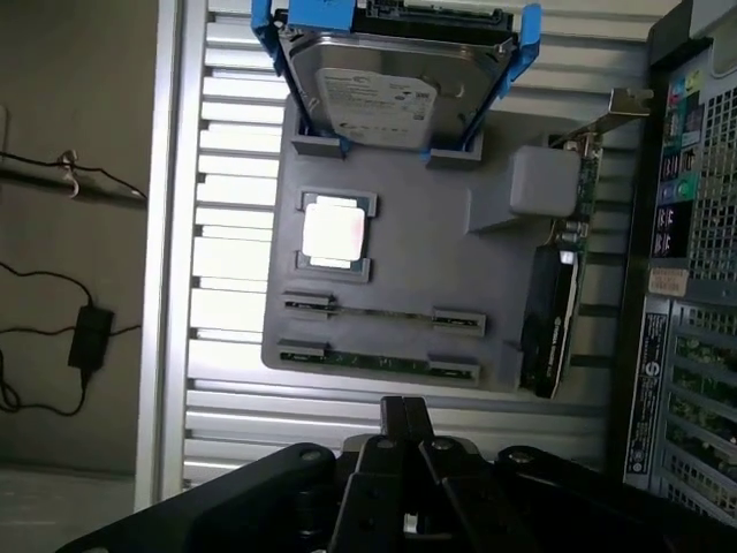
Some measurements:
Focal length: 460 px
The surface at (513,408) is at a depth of 0.347 m.
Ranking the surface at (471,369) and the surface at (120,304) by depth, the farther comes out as the surface at (120,304).
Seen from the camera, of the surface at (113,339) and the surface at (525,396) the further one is the surface at (113,339).
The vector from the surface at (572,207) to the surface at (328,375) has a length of 0.216 m.
